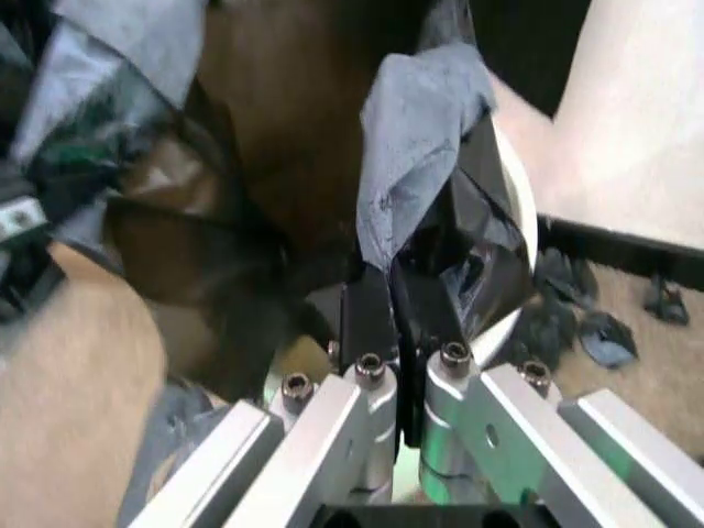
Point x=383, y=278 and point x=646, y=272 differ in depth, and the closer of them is point x=383, y=278.
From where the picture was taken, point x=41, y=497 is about 17.6 in away.
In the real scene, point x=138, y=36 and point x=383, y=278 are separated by 6.2 in, point to point.
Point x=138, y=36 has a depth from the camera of 6.9 in.
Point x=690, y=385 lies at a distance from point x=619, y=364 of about 3.0 in.
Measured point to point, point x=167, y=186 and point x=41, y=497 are 18.1 in apart.
